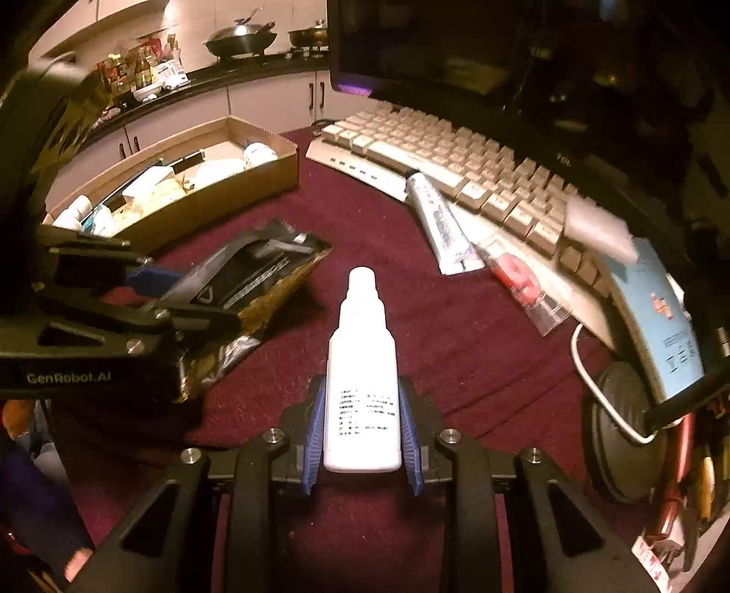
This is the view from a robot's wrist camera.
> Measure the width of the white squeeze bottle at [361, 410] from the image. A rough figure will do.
27 millimeters.
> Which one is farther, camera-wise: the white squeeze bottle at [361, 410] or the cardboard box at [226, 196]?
The cardboard box.
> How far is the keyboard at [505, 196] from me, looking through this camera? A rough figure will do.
214 millimeters.
